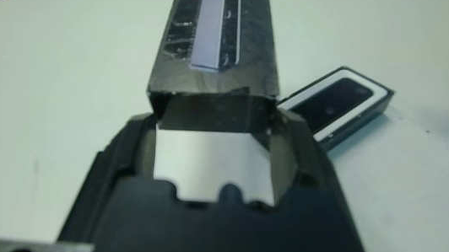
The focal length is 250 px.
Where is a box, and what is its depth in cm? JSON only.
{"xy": [339, 129], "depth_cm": 19.4}
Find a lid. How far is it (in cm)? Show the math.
Position in the image: (217, 26)
Opposite edges: (165, 30), (271, 34)
Size in the image = √((271 - 165)² + (34 - 30)²) = 106 px
Real size ≈ 5.3 cm
Depth = focal length · real size / size in the image = 250 · 5.3 / 106 = 12.5 cm
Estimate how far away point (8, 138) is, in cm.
25.1
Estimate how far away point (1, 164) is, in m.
0.23
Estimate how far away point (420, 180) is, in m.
0.18
